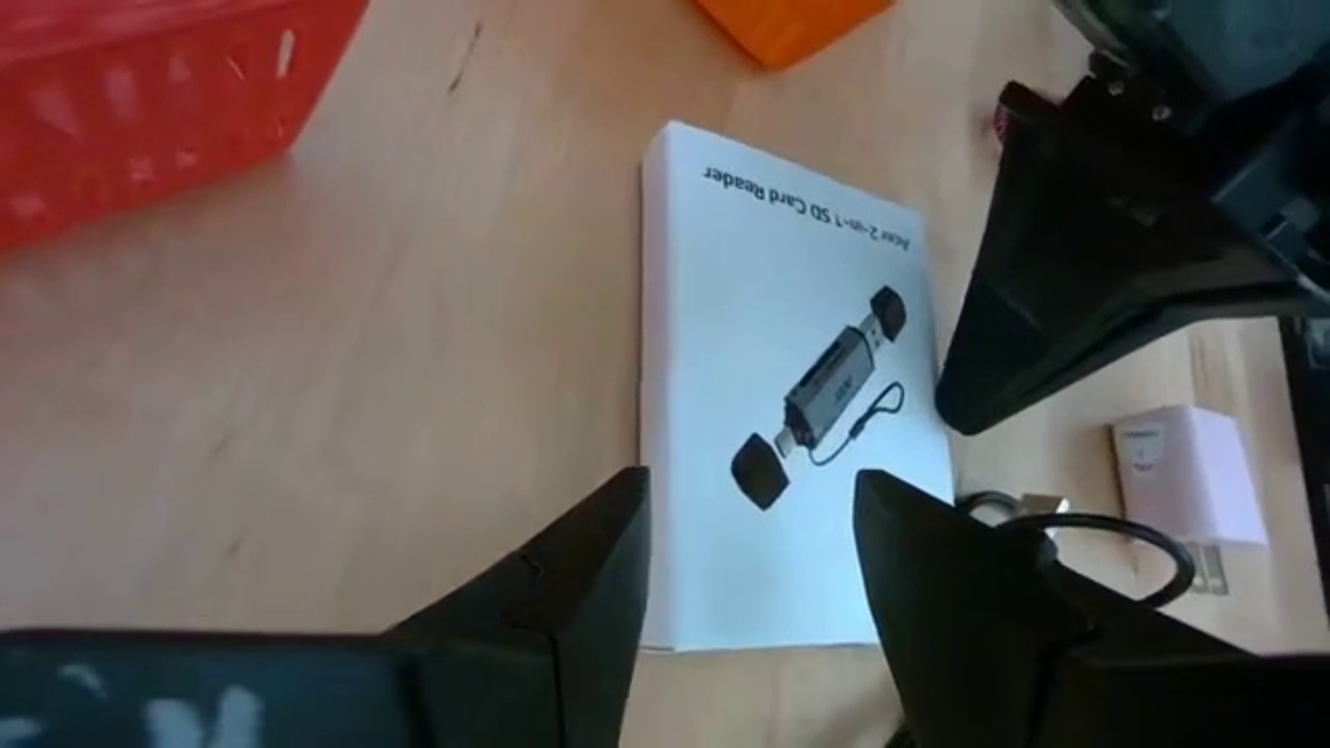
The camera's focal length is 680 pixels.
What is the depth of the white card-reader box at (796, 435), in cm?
16.6
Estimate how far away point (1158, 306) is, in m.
0.148
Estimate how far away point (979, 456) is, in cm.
20.2
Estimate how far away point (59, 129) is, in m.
0.079
